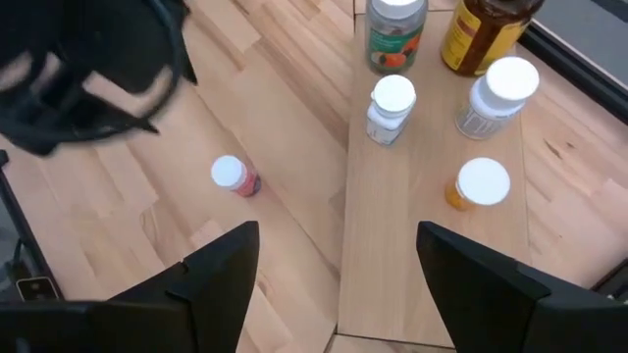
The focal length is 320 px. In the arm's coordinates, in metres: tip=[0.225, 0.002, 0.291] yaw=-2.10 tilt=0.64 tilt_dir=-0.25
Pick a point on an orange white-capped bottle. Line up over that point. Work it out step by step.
Orange white-capped bottle: at (234, 176)
Spot straight below the gripper: (366, 253)
Gap right in the image ≈ -0.147 m
Gap up in the image ≈ 0.085 m
Image right, in the arm's axes = (cos(yaw), sin(yaw)) = (cos(-2.10), sin(-2.10)) = (-0.505, -0.863)
Image up, in the arm's axes = (-sin(yaw), cos(yaw)) = (0.863, -0.505)
Move = gap right × image right + gap up × image up = -0.147 × (-0.505, -0.863) + 0.085 × (0.863, -0.505) = (0.148, 0.084) m
Goal = tip + move = (0.225, 0.002) + (0.148, 0.084) = (0.373, 0.086) m
Length of the move = √(0.148² + 0.084²) = 0.170 m
Lined up already (within 0.02 m)? 0.170 ≥ 0.02, so no
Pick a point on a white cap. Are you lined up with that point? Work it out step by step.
White cap: at (483, 176)
Spot straight below the gripper: (366, 253)
Gap right in the image ≈ 0.110 m
Gap up in the image ≈ 0.067 m
Image right, in the arm's axes = (cos(yaw), sin(yaw)) = (cos(-2.10), sin(-2.10)) = (-0.505, -0.863)
Image up, in the arm's axes = (-sin(yaw), cos(yaw)) = (0.863, -0.505)
Move = gap right × image right + gap up × image up = 0.110 × (-0.505, -0.863) + 0.067 × (0.863, -0.505) = (0.002, -0.129) m
Goal = tip + move = (0.225, 0.002) + (0.002, -0.129) = (0.227, -0.127) m
Length of the move = √(0.002² + (-0.129)²) = 0.129 m
Lined up (within 0.02 m)? 0.129 ≥ 0.02, so no
